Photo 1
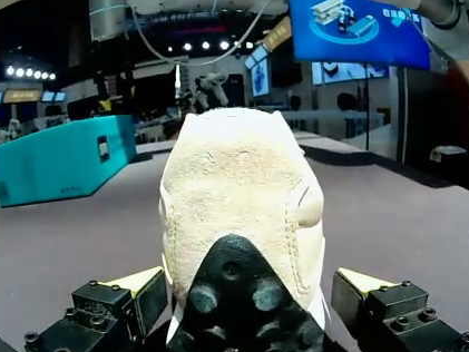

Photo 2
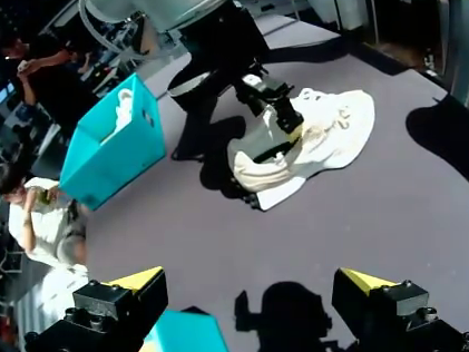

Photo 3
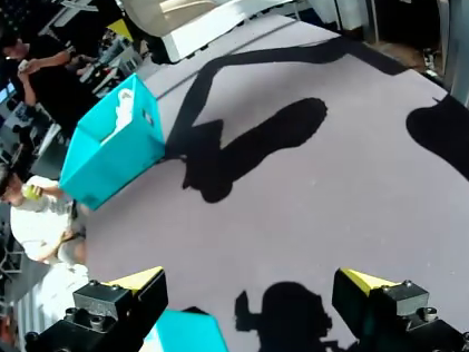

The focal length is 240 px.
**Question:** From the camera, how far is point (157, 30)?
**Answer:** around 0.20 m

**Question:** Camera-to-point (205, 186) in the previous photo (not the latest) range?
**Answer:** around 0.48 m

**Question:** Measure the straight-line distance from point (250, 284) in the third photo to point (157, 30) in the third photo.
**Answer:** around 0.35 m

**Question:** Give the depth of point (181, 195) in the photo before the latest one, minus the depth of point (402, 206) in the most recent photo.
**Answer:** 0.21 m

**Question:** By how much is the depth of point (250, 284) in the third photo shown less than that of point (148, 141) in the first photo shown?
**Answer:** 2.15 m

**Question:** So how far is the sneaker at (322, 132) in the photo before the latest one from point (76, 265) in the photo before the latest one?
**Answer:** around 1.41 m

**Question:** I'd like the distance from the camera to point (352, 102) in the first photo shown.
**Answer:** around 3.43 m

